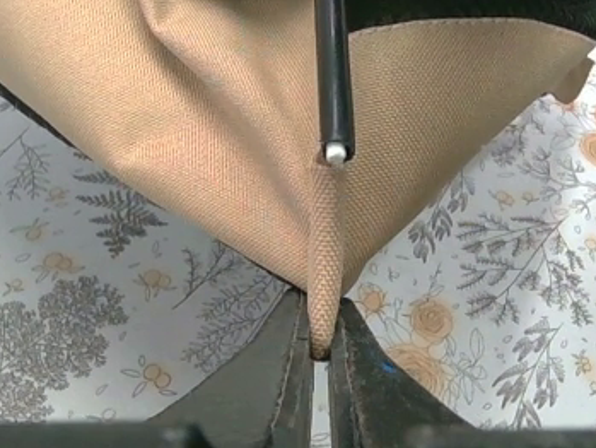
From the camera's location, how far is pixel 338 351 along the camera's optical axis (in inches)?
4.47

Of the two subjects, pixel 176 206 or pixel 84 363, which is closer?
pixel 176 206

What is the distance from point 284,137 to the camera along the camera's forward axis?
14.3cm

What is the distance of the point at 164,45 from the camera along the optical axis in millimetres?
173

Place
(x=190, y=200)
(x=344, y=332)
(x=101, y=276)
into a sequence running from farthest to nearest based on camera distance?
(x=101, y=276)
(x=190, y=200)
(x=344, y=332)

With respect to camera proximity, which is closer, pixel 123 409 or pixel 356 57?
pixel 356 57

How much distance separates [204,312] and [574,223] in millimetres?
266

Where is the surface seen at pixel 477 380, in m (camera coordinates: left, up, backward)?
(-0.105, -0.092, -0.387)

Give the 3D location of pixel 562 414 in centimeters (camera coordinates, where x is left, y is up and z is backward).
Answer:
(-15.4, -11.1, -38.1)

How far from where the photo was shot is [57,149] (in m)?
0.46

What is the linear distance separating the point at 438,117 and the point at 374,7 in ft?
0.09

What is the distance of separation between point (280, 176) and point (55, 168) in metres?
0.34

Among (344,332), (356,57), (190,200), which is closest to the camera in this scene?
(344,332)

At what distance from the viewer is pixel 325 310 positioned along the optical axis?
0.12 metres

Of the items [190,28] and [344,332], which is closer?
[344,332]

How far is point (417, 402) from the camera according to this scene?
0.282 feet

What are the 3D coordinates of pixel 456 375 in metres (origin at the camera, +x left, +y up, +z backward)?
(-0.093, -0.089, -0.388)

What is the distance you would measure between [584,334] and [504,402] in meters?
0.08

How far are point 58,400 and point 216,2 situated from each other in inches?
10.13

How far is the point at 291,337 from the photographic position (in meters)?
0.12

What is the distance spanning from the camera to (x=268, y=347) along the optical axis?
0.11 meters

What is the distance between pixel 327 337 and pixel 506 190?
1.270ft

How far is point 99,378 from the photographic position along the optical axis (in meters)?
0.37
